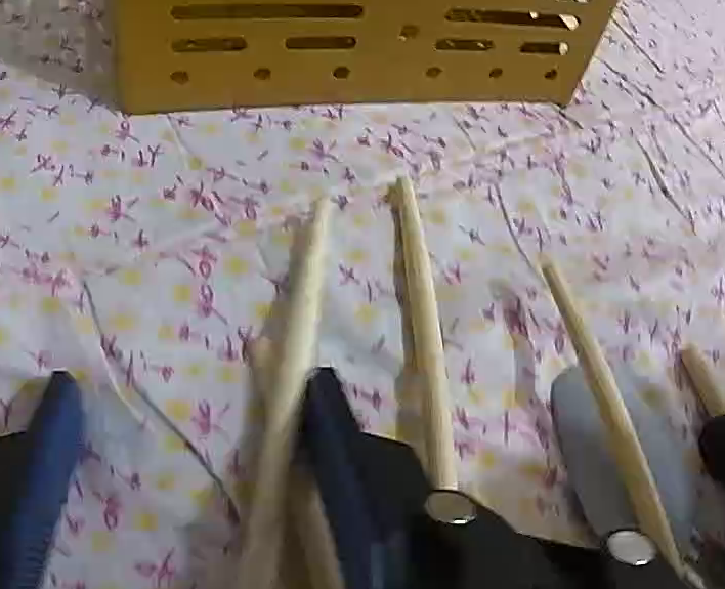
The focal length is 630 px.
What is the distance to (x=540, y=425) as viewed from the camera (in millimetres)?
141

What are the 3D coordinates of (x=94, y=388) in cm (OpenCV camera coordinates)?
(-5.3, 2.0, 11.8)

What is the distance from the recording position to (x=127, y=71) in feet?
0.486

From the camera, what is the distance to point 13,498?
7.4cm

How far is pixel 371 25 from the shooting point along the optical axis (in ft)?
0.519

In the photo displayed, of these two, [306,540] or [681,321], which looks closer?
[306,540]

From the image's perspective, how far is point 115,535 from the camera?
106mm

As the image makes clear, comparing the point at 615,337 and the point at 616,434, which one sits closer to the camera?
the point at 616,434

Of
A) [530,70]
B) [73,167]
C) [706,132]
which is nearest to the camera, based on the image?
[73,167]

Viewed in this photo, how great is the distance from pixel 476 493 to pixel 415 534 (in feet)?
0.167

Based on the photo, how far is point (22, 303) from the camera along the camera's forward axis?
0.401ft

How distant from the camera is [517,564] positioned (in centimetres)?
7.5

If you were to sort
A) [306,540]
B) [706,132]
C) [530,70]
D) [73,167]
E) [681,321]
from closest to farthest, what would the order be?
[306,540]
[73,167]
[681,321]
[530,70]
[706,132]

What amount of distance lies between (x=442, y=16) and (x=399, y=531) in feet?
0.441

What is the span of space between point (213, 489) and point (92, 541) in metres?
0.025

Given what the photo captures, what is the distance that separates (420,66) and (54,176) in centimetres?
10.7

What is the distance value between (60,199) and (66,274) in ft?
0.072

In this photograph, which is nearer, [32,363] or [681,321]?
[32,363]

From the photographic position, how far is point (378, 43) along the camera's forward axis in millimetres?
165

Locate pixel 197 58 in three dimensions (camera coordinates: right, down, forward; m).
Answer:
(-0.041, -0.061, 0.151)

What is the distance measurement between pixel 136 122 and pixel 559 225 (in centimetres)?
12.1

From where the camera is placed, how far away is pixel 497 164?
0.592ft

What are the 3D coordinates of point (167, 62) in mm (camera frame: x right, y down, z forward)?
(-49, -60, 150)
